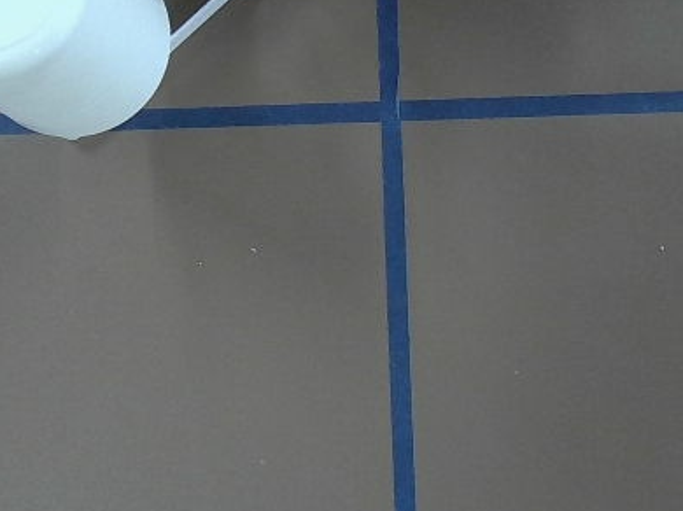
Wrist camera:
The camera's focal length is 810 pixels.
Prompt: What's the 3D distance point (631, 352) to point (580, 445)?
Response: 4.9 centimeters

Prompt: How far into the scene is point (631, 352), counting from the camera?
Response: 38.7 centimeters

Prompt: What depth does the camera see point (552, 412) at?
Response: 38.7 centimeters

